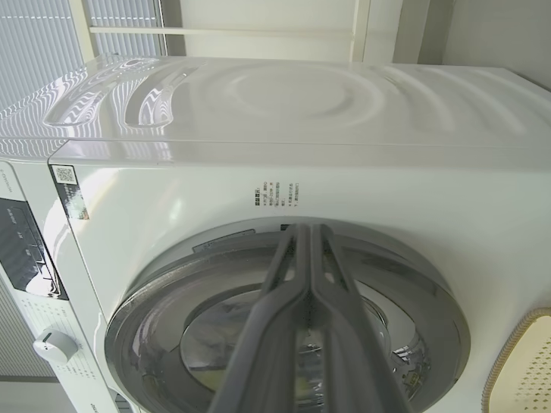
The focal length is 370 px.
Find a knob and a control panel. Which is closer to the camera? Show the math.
Knob: pixel (55, 346), depth ≈ 49.7 cm
Control panel: pixel (14, 242), depth ≈ 41.8 cm
Comparison: 41.8 < 49.7
Closer to the camera: control panel
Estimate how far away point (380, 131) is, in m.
0.438
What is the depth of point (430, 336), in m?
0.436
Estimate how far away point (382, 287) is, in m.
0.392
